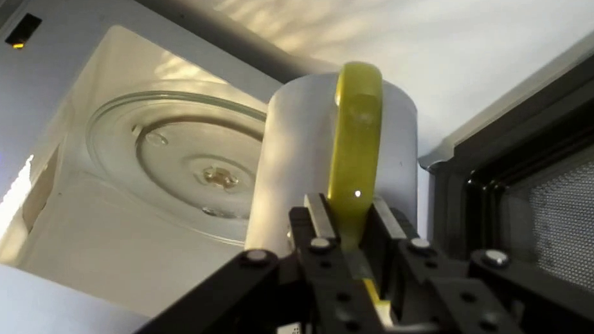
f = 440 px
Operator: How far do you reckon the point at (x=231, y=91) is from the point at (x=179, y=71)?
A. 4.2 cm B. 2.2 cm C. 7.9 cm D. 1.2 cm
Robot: A
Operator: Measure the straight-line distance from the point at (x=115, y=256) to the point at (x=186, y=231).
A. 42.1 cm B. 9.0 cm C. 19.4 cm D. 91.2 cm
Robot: B
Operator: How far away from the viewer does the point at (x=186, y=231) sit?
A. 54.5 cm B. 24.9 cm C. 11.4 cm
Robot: A
